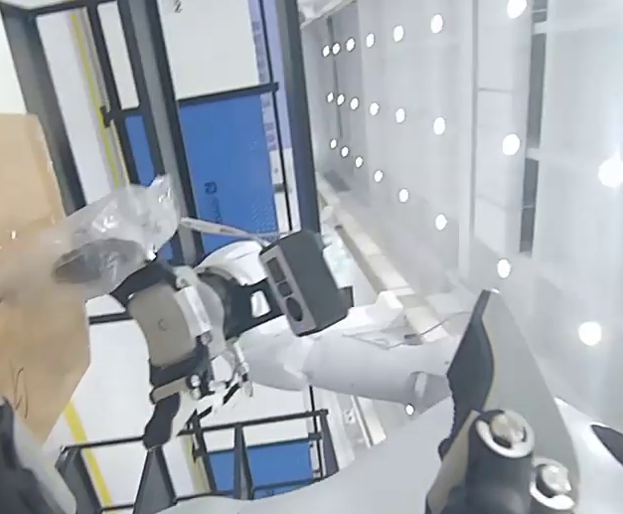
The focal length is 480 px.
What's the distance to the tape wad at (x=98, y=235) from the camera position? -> About 11.0 in
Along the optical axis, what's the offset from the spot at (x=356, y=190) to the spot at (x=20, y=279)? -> About -249.5 in
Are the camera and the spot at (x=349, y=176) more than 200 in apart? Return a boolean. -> True
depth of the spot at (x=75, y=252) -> About 11.2 in
